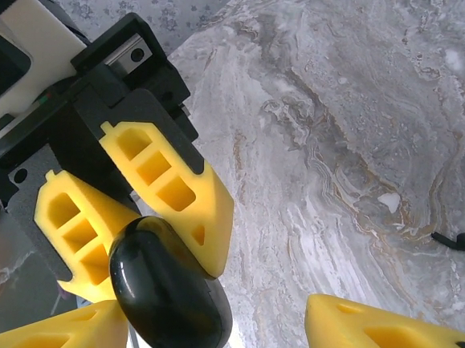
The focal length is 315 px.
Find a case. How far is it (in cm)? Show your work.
Position in the image: (167, 292)
Endpoints: (131, 324), (199, 265)
Size in pixels = √((199 - 131)² + (324 - 265)²) = 90 px
Real size ≈ 2.6 cm
Depth = focal length × real size / size in pixels = 315 × 2.6 / 90 = 9.1 cm
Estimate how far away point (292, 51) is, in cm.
47.4
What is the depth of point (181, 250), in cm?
9.7
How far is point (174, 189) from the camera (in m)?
0.110
